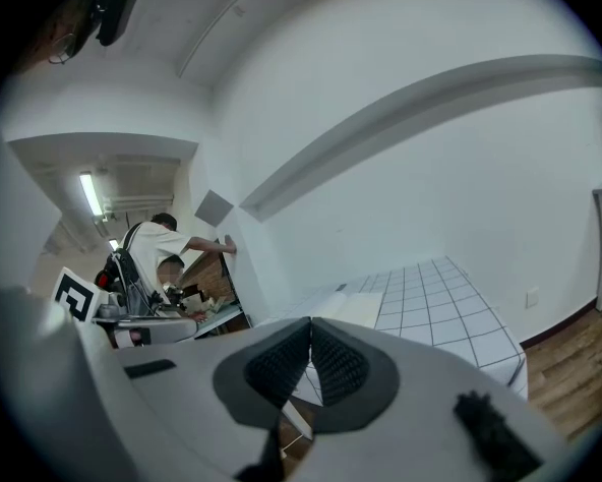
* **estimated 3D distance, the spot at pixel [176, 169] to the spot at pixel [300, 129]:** 117.2 inches.
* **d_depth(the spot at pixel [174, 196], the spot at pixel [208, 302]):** 40.0 inches.
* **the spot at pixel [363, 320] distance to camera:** 14.9 inches.
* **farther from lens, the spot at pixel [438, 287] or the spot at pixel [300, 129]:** The spot at pixel [300, 129].
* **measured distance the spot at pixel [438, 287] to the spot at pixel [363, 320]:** 9.9 inches.
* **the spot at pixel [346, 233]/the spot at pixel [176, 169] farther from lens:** The spot at pixel [176, 169].
